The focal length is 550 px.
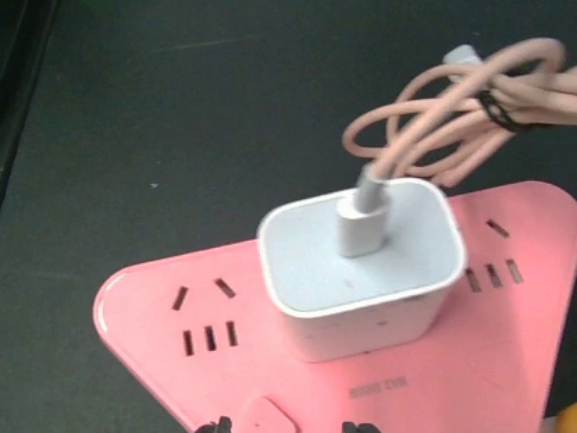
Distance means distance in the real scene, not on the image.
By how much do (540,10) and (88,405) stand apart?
11.33 inches

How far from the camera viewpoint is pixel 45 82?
0.283 meters

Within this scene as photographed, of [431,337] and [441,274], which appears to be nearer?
[441,274]

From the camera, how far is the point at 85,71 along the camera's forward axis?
0.285 m

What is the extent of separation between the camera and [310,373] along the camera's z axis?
145 millimetres

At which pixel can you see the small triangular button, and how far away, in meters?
(264, 421), 0.137 meters

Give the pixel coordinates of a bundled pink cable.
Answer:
(527,87)

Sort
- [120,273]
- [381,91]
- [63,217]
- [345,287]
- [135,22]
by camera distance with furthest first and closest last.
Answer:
[135,22] → [381,91] → [63,217] → [120,273] → [345,287]

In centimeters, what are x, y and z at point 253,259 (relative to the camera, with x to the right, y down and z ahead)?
(-1.0, 1.3, 16.2)

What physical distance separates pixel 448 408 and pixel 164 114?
0.193 meters

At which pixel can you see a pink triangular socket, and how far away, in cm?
[430,389], 14.1 cm

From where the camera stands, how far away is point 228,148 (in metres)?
0.257

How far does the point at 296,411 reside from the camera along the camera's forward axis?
0.459 feet

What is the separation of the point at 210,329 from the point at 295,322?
0.046 meters

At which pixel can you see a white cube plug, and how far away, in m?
(359, 263), 0.114 m

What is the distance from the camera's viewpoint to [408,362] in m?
0.145

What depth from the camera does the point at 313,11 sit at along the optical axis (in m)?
0.299

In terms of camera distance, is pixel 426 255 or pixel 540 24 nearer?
pixel 426 255

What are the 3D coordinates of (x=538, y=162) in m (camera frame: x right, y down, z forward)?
(0.111, -0.024, 0.247)

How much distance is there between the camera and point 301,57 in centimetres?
28.3

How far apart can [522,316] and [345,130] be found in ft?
0.440
